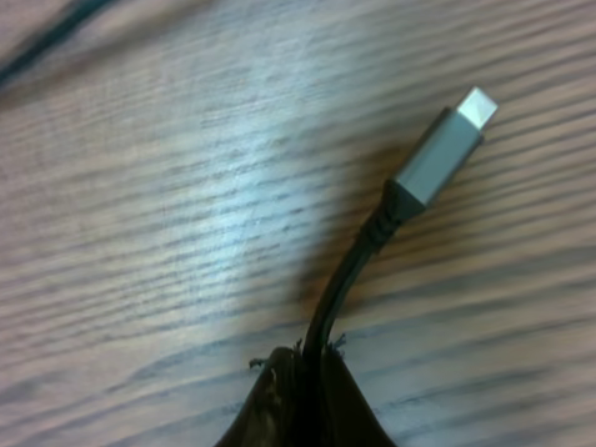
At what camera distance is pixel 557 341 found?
10.6 cm

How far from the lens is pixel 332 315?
0.102 metres

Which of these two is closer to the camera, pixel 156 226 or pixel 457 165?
pixel 457 165

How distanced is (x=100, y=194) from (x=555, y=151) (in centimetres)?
12.0

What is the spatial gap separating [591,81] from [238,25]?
89mm

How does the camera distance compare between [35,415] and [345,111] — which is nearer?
[345,111]

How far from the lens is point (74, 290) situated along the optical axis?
0.385ft

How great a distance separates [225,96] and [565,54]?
8.5cm

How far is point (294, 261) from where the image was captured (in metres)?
0.110

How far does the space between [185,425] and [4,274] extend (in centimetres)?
6.8

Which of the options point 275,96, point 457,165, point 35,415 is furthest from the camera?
point 35,415

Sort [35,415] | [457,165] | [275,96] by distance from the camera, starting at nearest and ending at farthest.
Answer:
[457,165] < [275,96] < [35,415]

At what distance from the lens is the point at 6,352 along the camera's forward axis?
122 millimetres

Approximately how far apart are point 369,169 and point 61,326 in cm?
9.8

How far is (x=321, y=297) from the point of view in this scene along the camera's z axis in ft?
0.345

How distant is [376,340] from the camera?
11.1cm

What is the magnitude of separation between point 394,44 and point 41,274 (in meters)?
0.115

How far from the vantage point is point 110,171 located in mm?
111

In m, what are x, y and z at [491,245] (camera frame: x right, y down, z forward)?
(0.051, 0.006, 0.104)

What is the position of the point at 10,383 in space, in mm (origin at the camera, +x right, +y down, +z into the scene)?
(-85, 48, 124)

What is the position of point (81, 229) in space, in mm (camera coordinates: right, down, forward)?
(-60, 2, 114)

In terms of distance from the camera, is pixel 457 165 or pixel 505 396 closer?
pixel 457 165

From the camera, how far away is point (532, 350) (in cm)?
10.7
